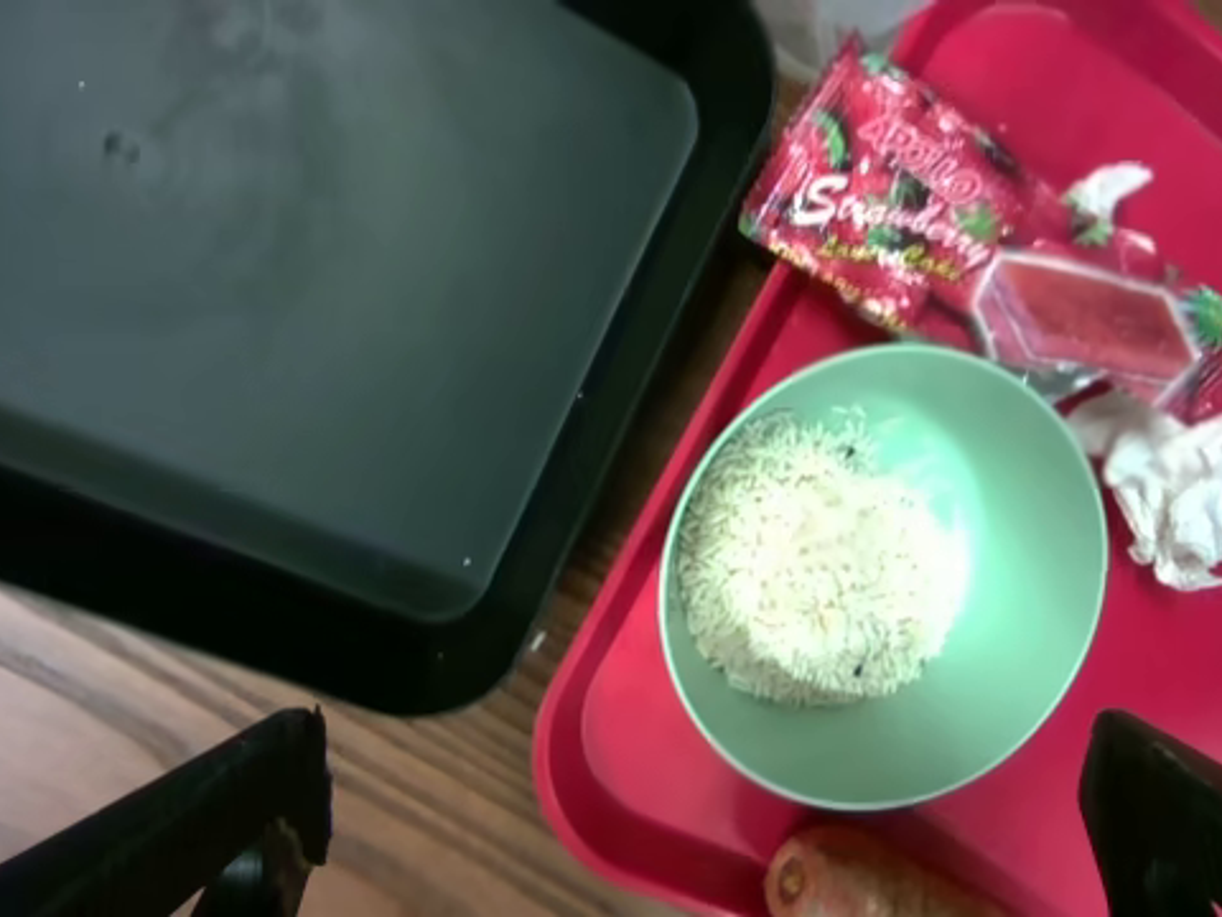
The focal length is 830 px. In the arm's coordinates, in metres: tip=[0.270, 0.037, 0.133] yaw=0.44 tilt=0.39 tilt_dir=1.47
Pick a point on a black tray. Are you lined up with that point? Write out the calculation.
Black tray: at (299, 602)
Going straight down, the gripper lands at: (605, 516)
Error right in the image ≈ -0.080 m
Error up in the image ≈ -0.020 m
Image right, in the arm's axes = (cos(yaw), sin(yaw)) = (cos(0.44), sin(0.44)) = (0.905, 0.426)
Image up, in the arm's axes = (-sin(yaw), cos(yaw)) = (-0.426, 0.905)
Move = error right × image right + error up × image up = -0.080 × (0.905, 0.426) + (-0.020) × (-0.426, 0.905) = (-0.064, -0.052) m
Target = tip + move = (0.270, 0.037) + (-0.064, -0.052) = (0.206, -0.015) m
Length of the move = √((-0.064)² + (-0.052)²) = 0.082 m
Lined up (within 0.02 m)? 0.082 ≥ 0.02, so no
